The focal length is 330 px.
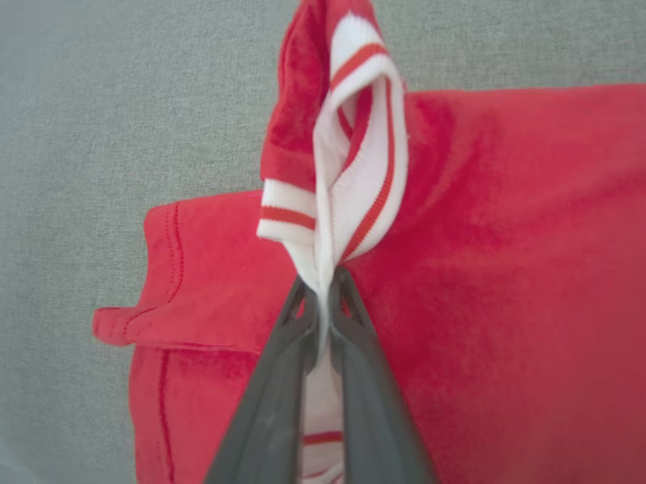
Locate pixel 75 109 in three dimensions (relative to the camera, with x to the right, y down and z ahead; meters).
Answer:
(-0.171, -0.091, 0.224)

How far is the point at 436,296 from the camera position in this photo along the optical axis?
12.7 cm

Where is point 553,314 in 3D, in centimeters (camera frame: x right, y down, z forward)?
(8.3, 2.6, 11.4)

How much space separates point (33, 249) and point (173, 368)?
142mm

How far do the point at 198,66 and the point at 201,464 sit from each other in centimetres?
20.9

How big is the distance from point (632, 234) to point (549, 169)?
0.120 ft

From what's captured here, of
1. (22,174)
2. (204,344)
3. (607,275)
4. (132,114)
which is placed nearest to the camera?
(607,275)

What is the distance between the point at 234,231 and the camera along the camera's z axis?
0.149 metres

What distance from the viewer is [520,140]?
12.5cm

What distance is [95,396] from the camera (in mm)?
179

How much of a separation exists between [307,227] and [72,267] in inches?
7.01

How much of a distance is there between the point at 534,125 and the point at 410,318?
0.090m

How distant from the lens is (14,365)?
205 millimetres

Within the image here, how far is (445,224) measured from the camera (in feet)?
0.424

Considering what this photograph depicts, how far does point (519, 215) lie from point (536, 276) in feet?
0.078

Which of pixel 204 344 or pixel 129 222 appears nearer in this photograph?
pixel 204 344

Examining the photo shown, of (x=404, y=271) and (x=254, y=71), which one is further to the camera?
(x=254, y=71)

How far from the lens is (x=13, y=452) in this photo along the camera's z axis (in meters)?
0.199

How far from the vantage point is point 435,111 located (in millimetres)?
124

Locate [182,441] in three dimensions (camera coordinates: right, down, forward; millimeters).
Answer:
(-62, 88, 144)

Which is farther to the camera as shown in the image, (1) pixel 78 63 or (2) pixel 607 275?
(1) pixel 78 63

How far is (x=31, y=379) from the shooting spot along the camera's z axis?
0.649ft

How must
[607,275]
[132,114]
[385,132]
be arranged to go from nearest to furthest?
[385,132]
[607,275]
[132,114]
